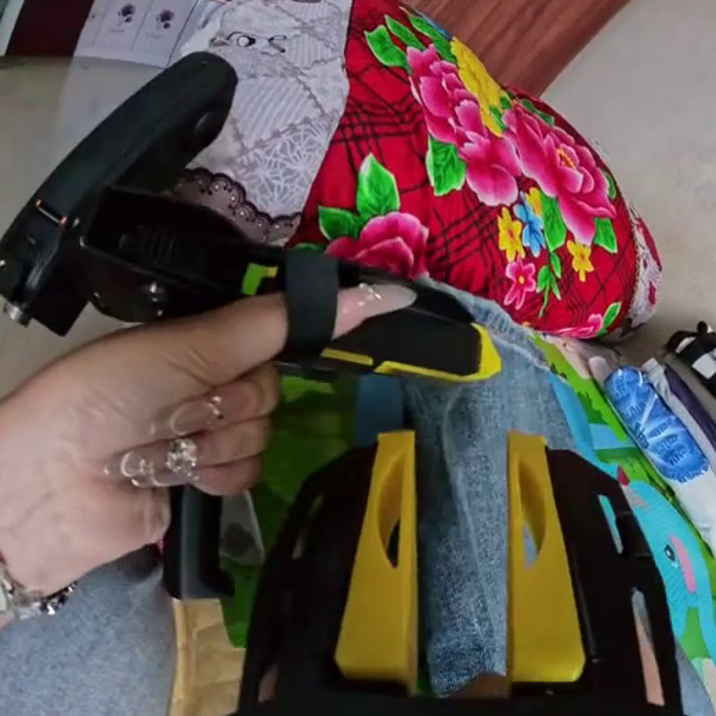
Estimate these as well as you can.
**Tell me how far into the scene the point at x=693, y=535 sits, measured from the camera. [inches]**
approx. 18.4 inches

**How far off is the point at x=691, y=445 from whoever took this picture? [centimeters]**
approx. 52.4 centimeters

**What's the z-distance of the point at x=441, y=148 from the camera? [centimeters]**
approx. 49.1 centimeters

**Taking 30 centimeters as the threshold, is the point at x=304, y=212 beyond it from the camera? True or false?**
true

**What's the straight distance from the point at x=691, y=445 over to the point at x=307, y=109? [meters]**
approx. 0.796 meters

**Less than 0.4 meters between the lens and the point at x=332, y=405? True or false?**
true

